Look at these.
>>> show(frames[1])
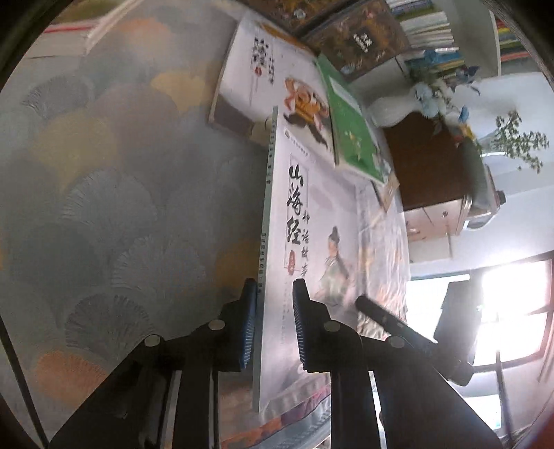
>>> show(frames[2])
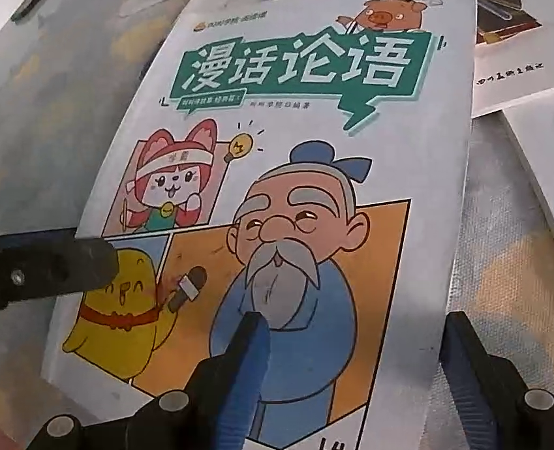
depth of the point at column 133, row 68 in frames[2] 0.239 m.
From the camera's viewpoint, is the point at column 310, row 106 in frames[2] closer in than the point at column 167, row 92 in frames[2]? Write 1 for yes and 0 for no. 1
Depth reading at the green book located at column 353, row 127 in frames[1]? It's about 0.290 m away.
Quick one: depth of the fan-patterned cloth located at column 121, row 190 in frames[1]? About 0.091 m.
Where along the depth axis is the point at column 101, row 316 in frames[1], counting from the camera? It's 0.074 m away.
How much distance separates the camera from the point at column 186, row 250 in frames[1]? The camera is 0.115 m from the point at column 186, row 250 in frames[1].
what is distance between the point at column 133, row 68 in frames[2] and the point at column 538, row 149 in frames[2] Looks like 0.235 m.
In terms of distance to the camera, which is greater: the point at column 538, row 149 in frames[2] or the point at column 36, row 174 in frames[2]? That's the point at column 36, row 174 in frames[2].
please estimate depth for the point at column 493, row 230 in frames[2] Roughly 0.118 m from the viewpoint.
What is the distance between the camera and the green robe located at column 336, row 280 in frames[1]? Roughly 0.211 m from the viewpoint.
